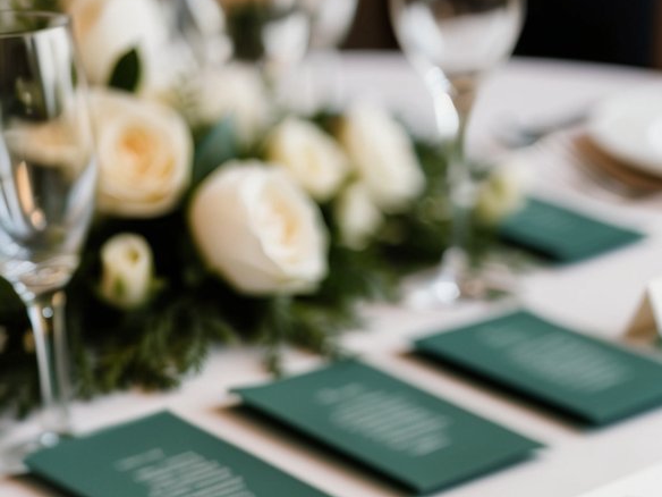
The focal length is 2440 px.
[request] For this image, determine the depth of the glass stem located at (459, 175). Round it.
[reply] It's roughly 119 cm from the lens.
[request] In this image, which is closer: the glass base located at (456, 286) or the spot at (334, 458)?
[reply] The spot at (334, 458) is nearer.
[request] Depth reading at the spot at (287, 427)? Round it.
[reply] Its depth is about 106 cm.
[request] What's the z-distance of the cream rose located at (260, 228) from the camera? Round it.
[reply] Depth: 109 cm.
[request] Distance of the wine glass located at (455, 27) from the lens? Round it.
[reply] That's 114 cm.
